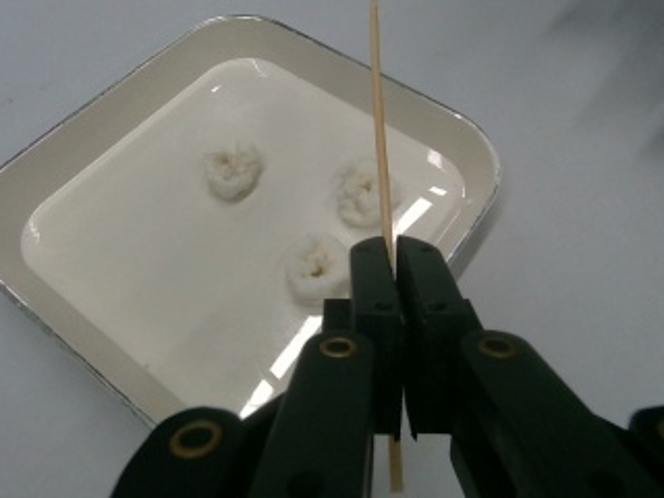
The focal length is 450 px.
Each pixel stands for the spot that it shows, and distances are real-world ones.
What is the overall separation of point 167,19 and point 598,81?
218 mm

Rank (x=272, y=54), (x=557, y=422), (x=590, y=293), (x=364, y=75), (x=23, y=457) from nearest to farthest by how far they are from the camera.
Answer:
(x=557, y=422)
(x=23, y=457)
(x=590, y=293)
(x=364, y=75)
(x=272, y=54)

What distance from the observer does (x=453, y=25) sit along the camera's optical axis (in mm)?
231

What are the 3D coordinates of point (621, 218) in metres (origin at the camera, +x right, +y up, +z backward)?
(0.115, 0.012, -0.174)

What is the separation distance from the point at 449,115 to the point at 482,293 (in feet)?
0.233

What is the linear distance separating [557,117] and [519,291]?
91 millimetres

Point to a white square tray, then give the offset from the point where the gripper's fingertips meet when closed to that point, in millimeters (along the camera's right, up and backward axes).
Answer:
[7,196], offset (-132, 27, -54)

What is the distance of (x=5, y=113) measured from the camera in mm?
205

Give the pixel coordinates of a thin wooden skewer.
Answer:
[378, 125]

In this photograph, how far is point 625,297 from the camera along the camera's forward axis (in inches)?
6.26

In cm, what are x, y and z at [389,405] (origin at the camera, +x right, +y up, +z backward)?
(1.0, -2.7, -7.8)

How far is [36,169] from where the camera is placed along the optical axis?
17.3cm

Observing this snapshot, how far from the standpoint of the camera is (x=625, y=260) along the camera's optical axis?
16.6 cm

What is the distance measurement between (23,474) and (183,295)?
69 millimetres

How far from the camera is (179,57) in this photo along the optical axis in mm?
200

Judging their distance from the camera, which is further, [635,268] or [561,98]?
[561,98]

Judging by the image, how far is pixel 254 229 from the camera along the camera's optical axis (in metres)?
0.173

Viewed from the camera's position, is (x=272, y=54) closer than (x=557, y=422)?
No

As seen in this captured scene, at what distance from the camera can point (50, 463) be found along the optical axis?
0.138m
